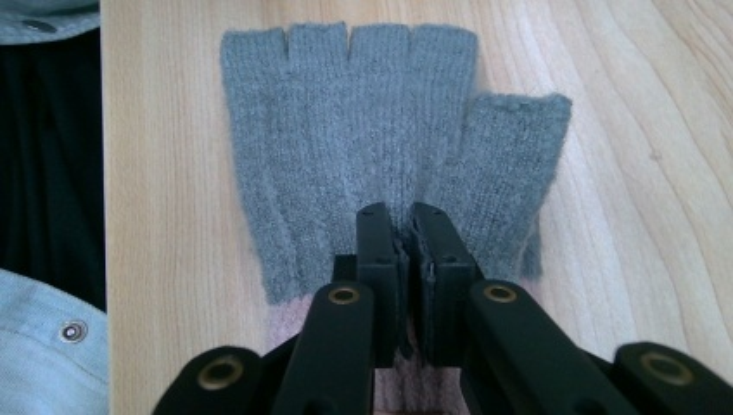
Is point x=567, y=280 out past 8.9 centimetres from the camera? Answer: Yep.
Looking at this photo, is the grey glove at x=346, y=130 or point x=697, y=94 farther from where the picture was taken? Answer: Point x=697, y=94, it's more distant.
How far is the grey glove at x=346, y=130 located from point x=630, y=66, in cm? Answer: Around 12.3 centimetres, point to point.
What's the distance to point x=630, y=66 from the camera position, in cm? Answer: It's roughly 15.2 centimetres from the lens.
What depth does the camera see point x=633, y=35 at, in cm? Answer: Looks like 15.4 centimetres.
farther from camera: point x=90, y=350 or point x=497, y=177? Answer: Point x=90, y=350, it's more distant.
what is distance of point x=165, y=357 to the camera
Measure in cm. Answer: Approximately 15.4 centimetres.
